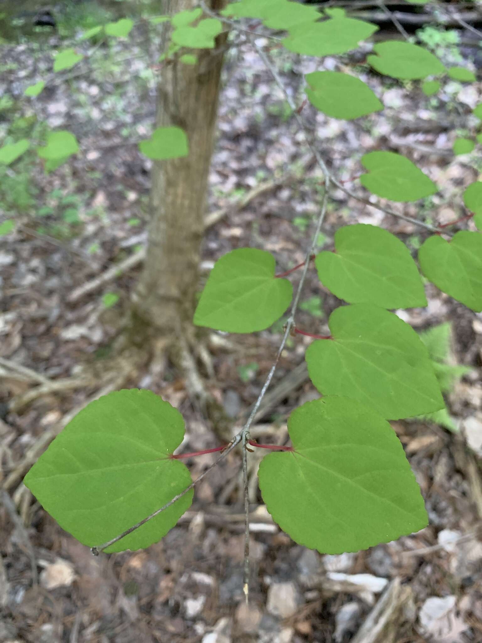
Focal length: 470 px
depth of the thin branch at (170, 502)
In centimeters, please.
about 20.3 centimeters
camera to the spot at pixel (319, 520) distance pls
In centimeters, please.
about 19.9 centimeters
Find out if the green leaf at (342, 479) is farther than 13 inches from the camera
no
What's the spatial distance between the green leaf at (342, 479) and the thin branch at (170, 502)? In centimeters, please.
about 7.6 centimeters
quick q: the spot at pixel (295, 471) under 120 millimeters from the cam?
no
